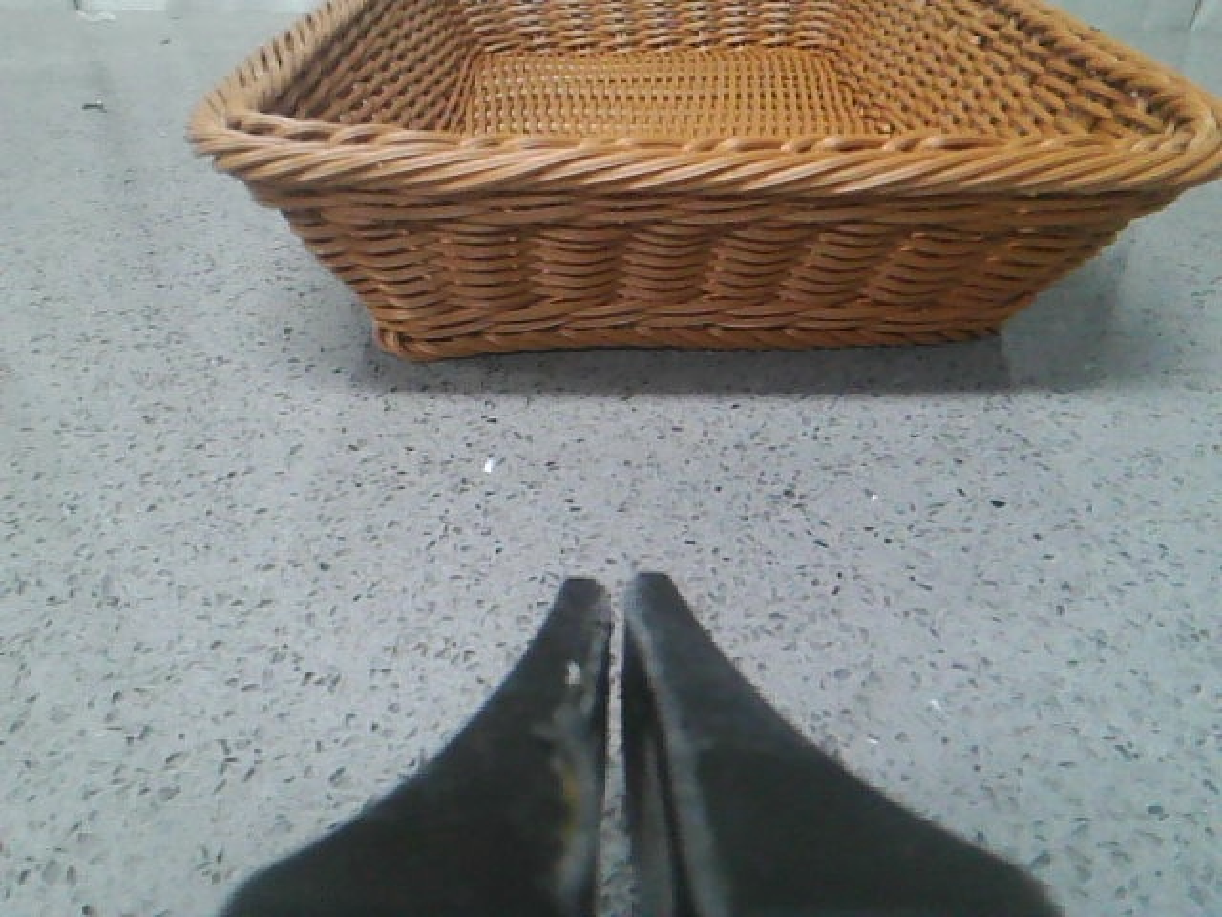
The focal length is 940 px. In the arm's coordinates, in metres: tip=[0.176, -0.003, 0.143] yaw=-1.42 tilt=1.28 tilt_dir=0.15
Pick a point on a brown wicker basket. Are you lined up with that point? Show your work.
Brown wicker basket: pixel (707, 230)
Spot straight below the gripper: (597, 860)
Error right in the image: about 0.022 m
Error up in the image: about 0.124 m
Image right, in the arm's axes = (cos(yaw), sin(yaw)) = (cos(-1.42), sin(-1.42)) = (0.150, -0.989)
Image up, in the arm's axes = (-sin(yaw), cos(yaw)) = (0.989, 0.150)
Move = error right * image right + error up * image up = 0.022 * (0.150, -0.989) + 0.124 * (0.989, 0.150) = (0.126, -0.003) m
New position = tip + move = (0.176, -0.003) + (0.126, -0.003) = (0.302, -0.006) m
Distance to move = sqrt(0.126^2 + (-0.003)^2) = 0.126 m
Lined up (within 0.02 m)? 0.126 >= 0.02, so no
